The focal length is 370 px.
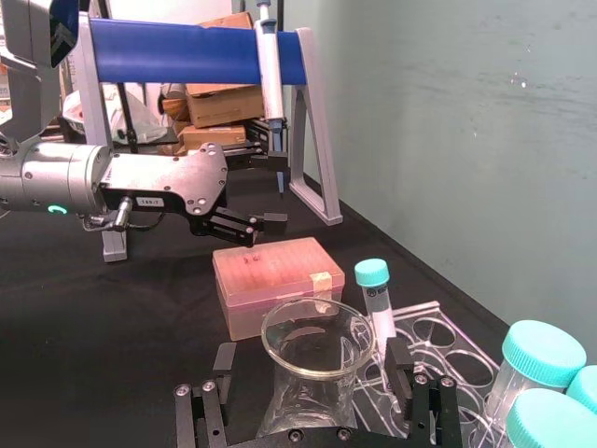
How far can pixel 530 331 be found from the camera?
0.19 meters

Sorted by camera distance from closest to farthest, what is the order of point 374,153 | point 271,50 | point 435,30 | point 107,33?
point 107,33 < point 271,50 < point 435,30 < point 374,153

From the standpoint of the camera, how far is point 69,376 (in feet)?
0.98

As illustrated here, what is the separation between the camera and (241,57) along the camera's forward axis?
460 mm

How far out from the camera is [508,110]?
0.72 m

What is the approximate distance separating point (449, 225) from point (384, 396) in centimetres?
71.5

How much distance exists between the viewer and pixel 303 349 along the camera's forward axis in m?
0.17

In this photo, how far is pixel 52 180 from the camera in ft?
0.89

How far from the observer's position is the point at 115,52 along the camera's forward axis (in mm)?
403

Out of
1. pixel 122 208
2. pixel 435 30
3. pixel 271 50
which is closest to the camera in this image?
pixel 122 208

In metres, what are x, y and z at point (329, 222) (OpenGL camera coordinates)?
(0.050, 0.004, -0.565)

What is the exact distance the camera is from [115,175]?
0.941 ft

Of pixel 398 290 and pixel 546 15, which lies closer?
pixel 398 290

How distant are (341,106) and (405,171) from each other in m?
0.40

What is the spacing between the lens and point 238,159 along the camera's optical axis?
32.6cm

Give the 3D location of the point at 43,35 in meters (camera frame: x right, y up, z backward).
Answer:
(-0.137, 0.103, -0.196)

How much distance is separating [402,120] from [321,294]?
79.2 cm

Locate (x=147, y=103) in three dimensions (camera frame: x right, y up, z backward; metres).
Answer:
(-0.962, 0.786, -2.354)

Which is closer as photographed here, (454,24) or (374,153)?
(454,24)

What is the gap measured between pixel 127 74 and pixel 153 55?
37 millimetres

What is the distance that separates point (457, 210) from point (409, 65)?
0.40 metres

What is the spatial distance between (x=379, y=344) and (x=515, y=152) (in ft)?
2.10

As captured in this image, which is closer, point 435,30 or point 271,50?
point 271,50
